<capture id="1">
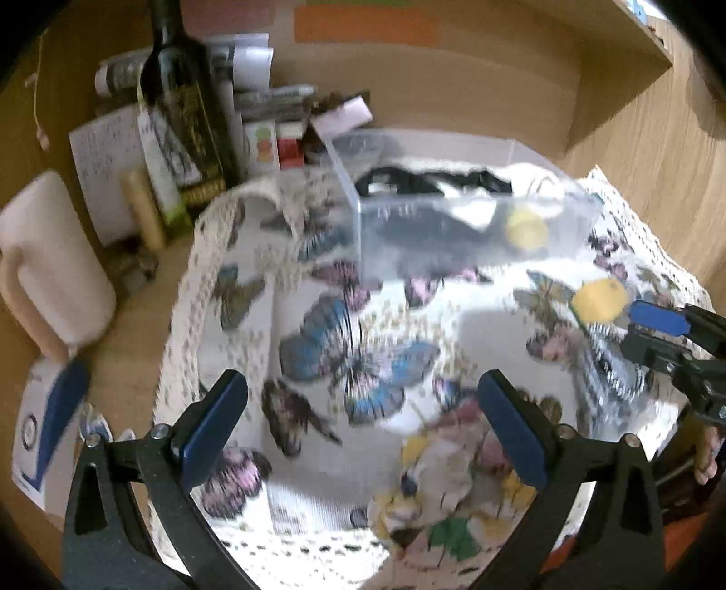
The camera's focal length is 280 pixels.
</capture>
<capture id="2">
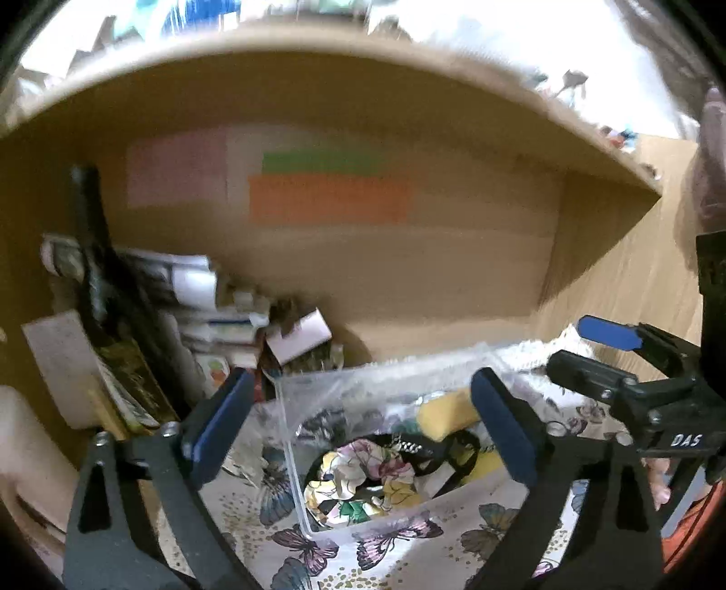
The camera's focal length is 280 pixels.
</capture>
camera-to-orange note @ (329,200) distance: 33.2 cm
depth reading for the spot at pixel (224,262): 32.8 cm
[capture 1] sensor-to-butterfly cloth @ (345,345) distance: 16.8 cm
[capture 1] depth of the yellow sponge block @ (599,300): 16.2 cm
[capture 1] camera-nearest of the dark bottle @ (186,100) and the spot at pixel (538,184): the dark bottle @ (186,100)
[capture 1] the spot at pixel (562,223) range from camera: 20.4 cm
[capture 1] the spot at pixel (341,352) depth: 16.5 cm
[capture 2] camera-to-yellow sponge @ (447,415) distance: 22.1 cm
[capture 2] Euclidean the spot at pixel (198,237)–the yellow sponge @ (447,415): 34.6 cm
